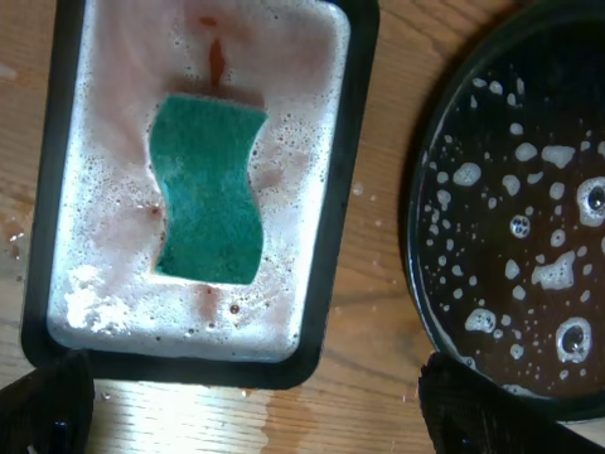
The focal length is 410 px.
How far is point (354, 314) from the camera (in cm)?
32.1
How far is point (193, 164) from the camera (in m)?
0.254
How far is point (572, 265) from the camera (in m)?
0.348
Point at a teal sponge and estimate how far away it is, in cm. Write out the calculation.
Position in the image: (211, 189)
Edge pixels: (203, 280), (208, 99)
Span in pixels = √((208 − 203)² + (280 − 99)²) = 181 px
Actual span ≈ 11.3 cm
Distance = focal length × actual span ÷ span in pixels = 410 × 11.3 ÷ 181 = 25.6 cm
